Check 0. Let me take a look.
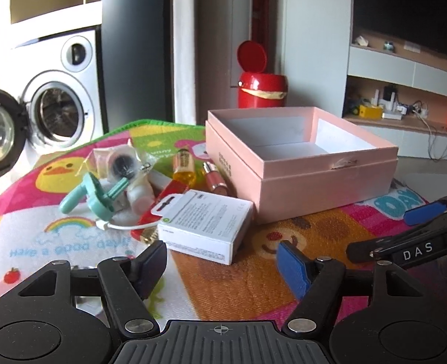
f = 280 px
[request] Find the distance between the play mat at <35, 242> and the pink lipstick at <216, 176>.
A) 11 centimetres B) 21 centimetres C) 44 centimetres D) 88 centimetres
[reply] B
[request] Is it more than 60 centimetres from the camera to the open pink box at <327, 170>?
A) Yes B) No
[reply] B
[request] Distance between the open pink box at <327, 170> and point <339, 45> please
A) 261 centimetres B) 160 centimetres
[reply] B
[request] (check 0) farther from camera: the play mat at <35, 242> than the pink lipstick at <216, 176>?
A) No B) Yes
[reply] A
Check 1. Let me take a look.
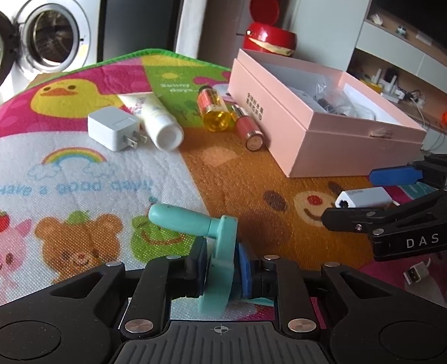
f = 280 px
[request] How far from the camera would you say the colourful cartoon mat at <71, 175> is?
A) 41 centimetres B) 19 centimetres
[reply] B
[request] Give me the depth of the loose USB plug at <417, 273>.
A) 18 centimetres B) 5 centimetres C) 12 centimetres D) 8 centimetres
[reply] A
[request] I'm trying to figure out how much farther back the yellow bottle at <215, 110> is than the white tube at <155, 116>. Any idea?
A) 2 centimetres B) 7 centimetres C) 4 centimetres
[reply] C
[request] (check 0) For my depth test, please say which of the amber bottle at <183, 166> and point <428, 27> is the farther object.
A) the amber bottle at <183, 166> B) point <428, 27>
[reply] B
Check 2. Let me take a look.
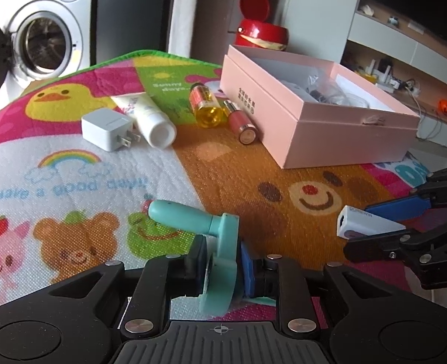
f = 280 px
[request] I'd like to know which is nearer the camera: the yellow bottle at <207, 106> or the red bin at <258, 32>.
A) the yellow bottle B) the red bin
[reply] A
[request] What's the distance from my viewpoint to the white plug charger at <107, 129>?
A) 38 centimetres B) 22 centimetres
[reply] B
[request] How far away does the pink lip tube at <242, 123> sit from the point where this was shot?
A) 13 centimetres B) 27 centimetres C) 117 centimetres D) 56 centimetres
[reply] B
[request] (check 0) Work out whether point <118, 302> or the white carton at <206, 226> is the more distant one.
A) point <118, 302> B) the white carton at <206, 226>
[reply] B
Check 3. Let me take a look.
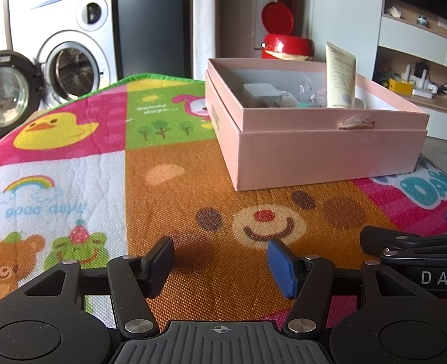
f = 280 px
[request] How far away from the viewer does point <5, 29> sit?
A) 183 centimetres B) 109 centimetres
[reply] B
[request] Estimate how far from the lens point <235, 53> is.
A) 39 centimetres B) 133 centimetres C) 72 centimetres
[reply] B
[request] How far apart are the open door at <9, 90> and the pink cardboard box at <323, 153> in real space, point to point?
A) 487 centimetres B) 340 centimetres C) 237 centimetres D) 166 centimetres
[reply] D
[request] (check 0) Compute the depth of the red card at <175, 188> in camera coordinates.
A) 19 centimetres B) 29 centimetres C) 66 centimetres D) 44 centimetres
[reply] B
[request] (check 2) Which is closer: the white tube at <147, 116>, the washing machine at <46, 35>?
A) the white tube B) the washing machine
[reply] A
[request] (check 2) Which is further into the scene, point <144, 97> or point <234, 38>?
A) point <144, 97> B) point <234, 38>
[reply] B
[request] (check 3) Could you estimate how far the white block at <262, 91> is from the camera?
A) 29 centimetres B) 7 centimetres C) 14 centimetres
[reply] A
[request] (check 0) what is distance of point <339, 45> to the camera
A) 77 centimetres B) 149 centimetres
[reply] B
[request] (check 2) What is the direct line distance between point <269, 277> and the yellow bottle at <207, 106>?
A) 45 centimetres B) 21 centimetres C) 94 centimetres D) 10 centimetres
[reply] B
